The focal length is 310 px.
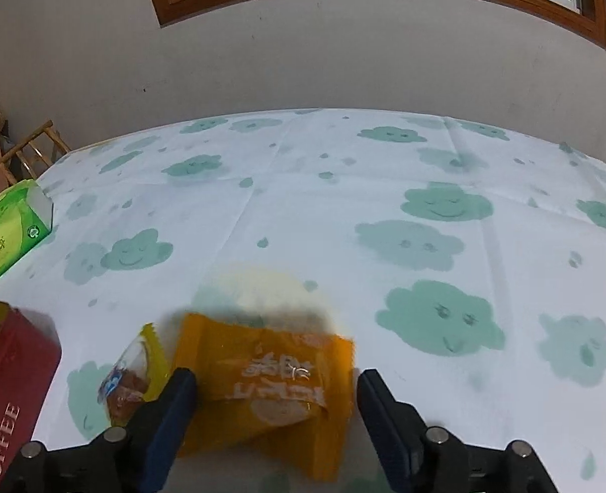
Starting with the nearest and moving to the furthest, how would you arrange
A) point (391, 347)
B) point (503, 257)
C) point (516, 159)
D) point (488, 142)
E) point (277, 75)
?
1. point (391, 347)
2. point (503, 257)
3. point (516, 159)
4. point (488, 142)
5. point (277, 75)

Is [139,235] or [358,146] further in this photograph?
[358,146]

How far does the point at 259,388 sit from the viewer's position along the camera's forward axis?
0.344 ft

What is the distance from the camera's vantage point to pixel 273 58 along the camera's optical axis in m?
0.89

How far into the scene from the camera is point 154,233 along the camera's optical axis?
22.2 centimetres

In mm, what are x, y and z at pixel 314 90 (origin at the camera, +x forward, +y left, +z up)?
(940, -46, 521)

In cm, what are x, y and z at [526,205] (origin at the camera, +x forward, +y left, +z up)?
(19.8, -17.8, 3.9)

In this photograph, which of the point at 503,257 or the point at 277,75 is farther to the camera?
the point at 277,75

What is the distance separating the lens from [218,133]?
35.4cm

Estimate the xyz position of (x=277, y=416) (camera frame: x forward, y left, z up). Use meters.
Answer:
(0.100, 0.009, -0.061)

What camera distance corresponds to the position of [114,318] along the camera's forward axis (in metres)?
0.17

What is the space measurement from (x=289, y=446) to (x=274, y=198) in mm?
172

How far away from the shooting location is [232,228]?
0.692ft

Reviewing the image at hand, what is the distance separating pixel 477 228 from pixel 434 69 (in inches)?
33.77

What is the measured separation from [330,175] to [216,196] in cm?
9.3

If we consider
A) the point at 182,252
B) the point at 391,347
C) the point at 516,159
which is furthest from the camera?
the point at 516,159

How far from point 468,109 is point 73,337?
3.586 feet

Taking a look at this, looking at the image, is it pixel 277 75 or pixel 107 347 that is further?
pixel 277 75

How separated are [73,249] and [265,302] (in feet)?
0.69

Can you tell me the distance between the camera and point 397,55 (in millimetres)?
788

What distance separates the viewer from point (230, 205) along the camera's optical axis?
232 mm

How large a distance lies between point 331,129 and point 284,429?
0.946 feet

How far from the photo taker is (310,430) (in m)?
0.10
